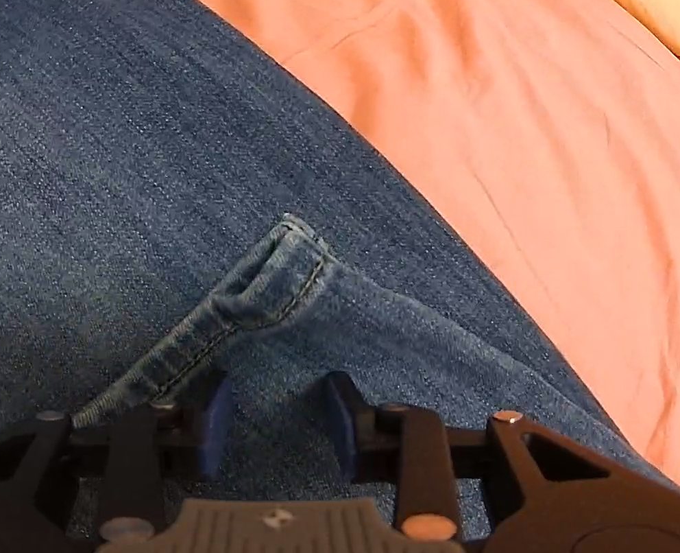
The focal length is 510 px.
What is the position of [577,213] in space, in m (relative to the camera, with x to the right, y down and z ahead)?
(0.139, -0.036, 0.272)

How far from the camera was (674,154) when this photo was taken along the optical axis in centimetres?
35.7

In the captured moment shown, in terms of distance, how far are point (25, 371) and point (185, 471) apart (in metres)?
0.09

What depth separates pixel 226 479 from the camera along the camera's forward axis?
0.440 ft

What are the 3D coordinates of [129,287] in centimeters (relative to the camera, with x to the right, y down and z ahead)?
(-6.9, 0.4, 15.9)

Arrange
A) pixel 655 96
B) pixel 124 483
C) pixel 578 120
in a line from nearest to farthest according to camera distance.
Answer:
1. pixel 124 483
2. pixel 578 120
3. pixel 655 96

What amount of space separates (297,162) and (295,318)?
0.07 meters

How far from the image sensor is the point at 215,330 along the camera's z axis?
14.8 cm

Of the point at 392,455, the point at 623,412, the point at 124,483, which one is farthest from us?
the point at 623,412

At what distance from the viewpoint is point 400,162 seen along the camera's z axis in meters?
0.24

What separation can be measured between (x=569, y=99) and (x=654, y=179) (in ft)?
0.29

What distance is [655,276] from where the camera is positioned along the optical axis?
28.0 centimetres

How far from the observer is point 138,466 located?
2.79 inches

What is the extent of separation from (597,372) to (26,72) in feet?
0.98

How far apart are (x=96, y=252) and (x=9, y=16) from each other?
0.419 feet

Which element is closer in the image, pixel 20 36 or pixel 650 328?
pixel 20 36

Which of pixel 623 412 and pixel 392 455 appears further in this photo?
pixel 623 412

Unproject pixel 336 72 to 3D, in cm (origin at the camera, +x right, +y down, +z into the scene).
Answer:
(0.0, -10.4, 24.6)

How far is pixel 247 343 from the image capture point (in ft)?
0.48

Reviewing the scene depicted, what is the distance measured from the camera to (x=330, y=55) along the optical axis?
25.1cm

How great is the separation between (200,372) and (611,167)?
0.29m

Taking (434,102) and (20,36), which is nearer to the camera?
(20,36)

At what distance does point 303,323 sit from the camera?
150 mm
